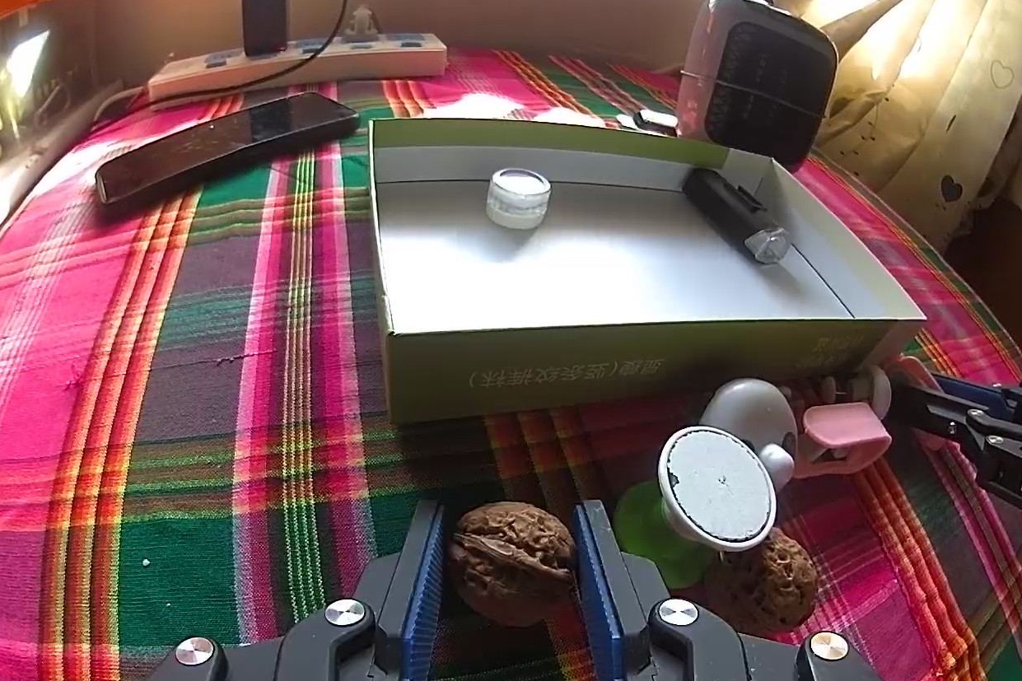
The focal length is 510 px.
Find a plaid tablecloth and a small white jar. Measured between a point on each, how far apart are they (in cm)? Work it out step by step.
Plaid tablecloth: at (179, 404), depth: about 13.8 cm
Small white jar: at (519, 198), depth: about 20.6 cm
Gap across the image: about 13.9 cm
Depth gap = 20.6 - 13.8 = 6.8 cm
Straight-line distance = sqrt(gap across the image^2 + depth gap^2) = sqrt(13.9^2 + 6.8^2) = 15.5 cm
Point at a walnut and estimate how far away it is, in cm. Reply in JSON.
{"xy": [513, 562], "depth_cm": 10.2}
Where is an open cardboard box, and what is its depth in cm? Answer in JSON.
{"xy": [591, 371], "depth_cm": 14.4}
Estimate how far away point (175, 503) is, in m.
0.118
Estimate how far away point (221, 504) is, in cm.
12.1
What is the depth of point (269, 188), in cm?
22.0
